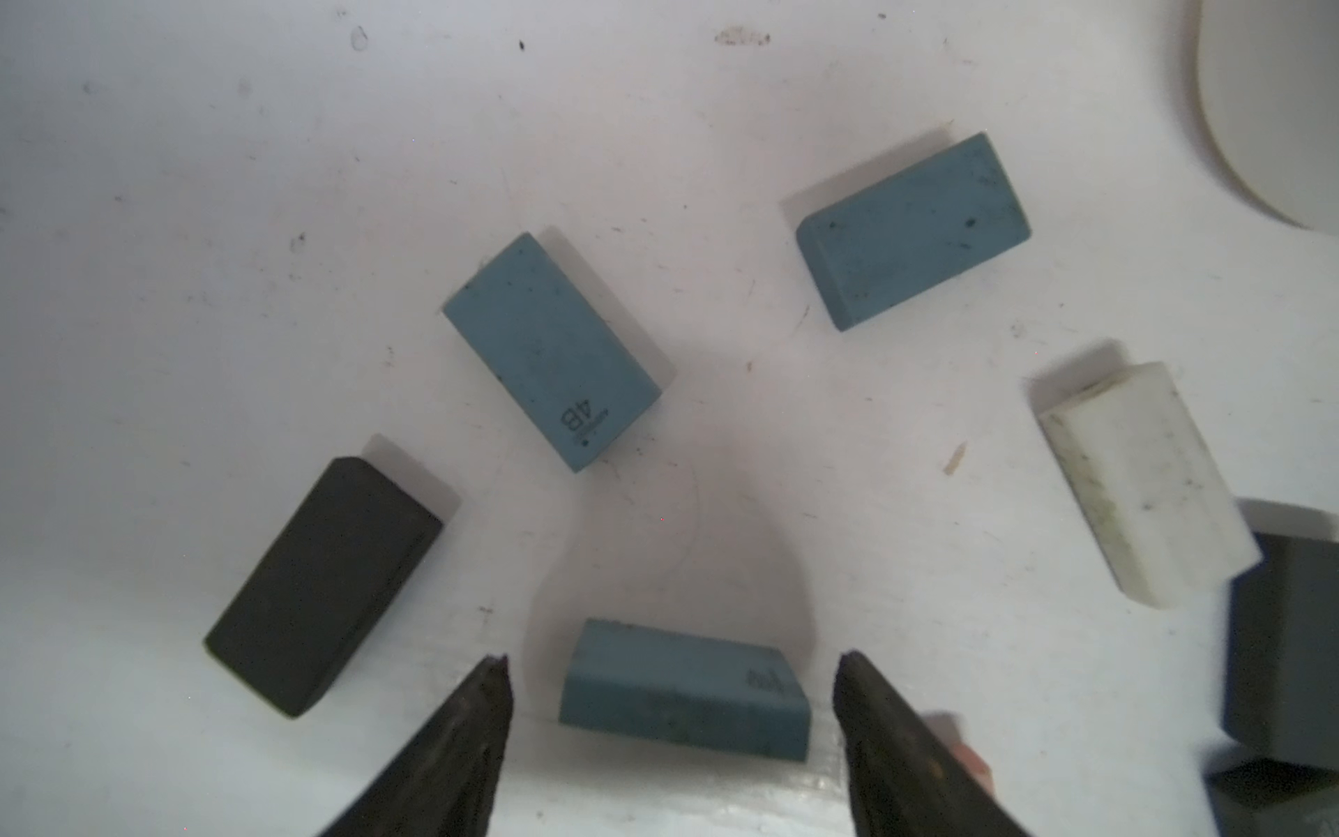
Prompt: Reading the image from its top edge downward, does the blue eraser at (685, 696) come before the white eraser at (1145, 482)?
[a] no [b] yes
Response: [a]

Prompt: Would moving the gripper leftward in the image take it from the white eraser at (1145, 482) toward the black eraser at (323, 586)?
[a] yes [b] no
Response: [a]

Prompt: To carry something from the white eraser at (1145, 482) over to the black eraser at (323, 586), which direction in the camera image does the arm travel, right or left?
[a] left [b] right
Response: [a]

